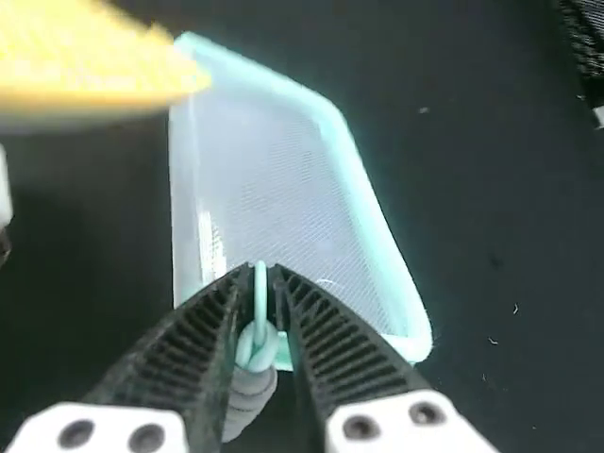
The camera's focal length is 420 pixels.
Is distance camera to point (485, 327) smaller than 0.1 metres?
nope

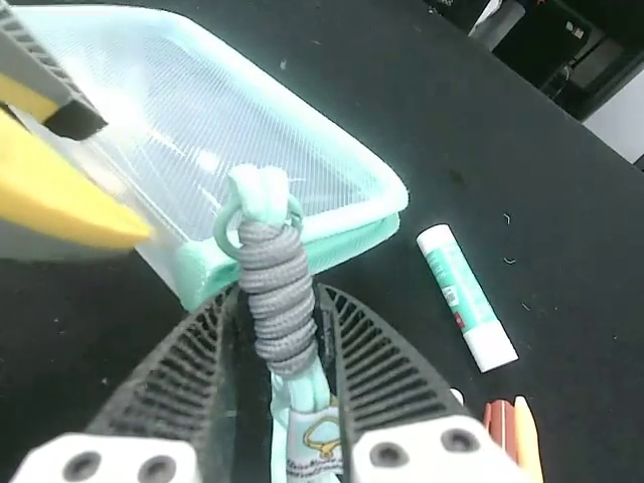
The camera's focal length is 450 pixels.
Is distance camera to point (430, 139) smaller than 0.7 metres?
yep

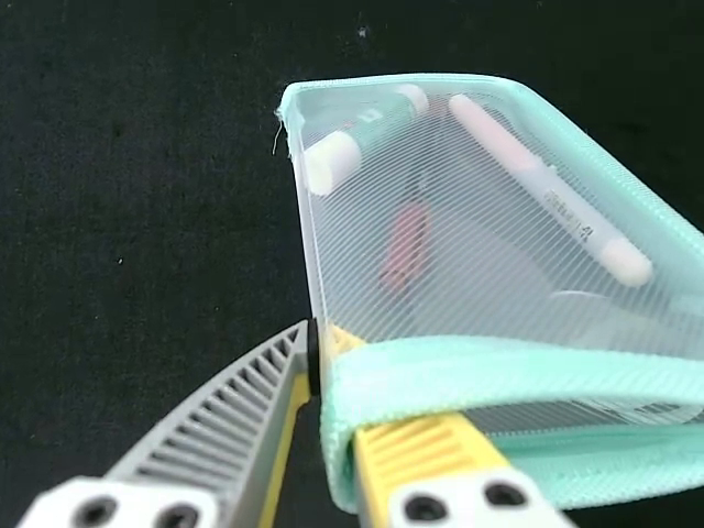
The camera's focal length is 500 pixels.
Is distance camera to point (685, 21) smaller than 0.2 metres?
nope

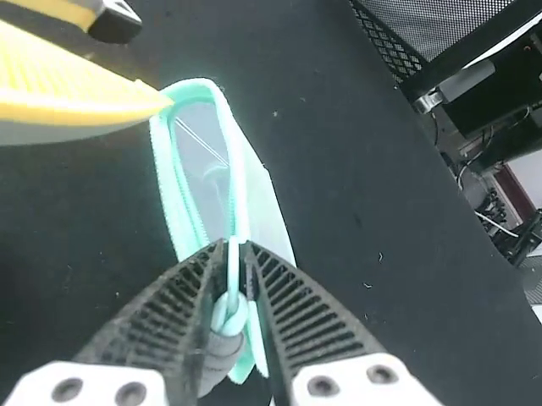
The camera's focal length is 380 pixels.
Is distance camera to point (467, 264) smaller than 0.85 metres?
yep

